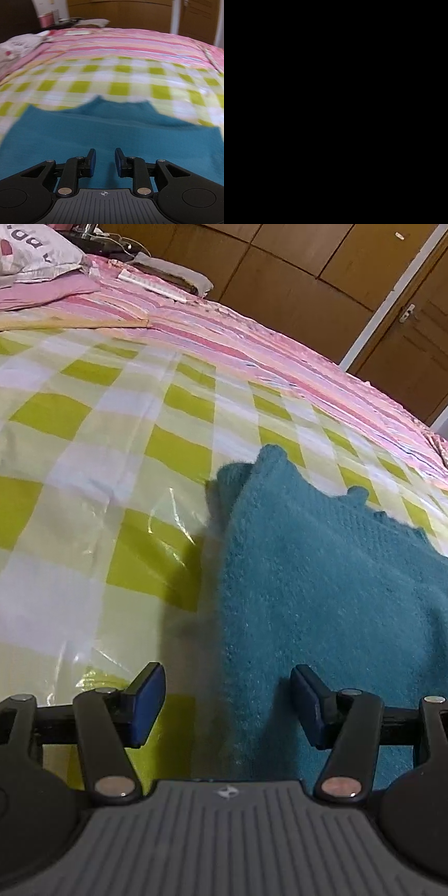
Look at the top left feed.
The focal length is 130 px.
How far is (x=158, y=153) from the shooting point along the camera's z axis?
197mm

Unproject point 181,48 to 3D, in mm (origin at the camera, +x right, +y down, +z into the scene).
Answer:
(403, -370, 644)

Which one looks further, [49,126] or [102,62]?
[102,62]

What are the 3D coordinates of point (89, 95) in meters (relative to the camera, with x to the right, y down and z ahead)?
(-0.056, -0.041, 0.335)

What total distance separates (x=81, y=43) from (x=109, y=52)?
25.8cm

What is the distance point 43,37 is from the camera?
715 mm

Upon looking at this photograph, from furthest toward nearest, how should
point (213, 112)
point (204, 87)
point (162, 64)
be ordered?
point (162, 64) → point (204, 87) → point (213, 112)

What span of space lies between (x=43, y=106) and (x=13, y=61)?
0.468 m

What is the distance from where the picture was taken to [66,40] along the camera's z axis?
31.26 inches

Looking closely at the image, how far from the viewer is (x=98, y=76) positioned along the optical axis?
0.398 metres

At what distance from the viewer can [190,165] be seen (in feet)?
0.604

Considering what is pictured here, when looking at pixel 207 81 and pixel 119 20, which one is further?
pixel 119 20

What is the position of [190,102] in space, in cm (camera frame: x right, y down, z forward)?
(20.5, -2.7, 30.9)

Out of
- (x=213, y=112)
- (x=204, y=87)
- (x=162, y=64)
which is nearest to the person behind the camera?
(x=213, y=112)

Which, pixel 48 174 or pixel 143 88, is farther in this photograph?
pixel 143 88

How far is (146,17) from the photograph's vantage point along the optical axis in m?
1.653

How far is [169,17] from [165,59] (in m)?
1.761

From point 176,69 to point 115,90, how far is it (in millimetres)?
271

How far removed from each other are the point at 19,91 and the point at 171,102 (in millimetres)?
460

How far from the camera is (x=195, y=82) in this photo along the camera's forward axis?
388 millimetres

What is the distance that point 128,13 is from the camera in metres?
1.644

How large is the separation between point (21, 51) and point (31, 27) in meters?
0.681

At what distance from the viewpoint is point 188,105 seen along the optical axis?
0.301 meters
